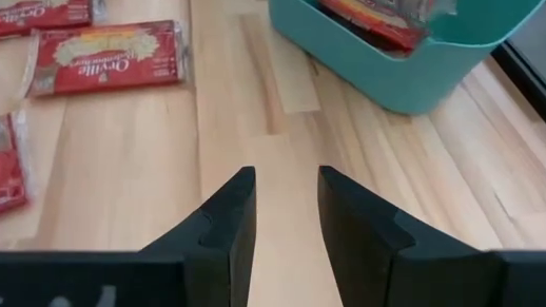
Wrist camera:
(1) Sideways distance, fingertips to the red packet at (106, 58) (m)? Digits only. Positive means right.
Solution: -0.182
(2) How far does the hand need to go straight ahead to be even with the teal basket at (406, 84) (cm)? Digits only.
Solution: 23.7
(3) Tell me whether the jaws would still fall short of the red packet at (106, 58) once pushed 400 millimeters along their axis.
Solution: no
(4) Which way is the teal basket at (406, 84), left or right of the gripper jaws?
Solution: right
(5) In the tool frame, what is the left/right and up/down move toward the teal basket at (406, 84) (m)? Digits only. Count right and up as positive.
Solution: (0.139, -0.031)
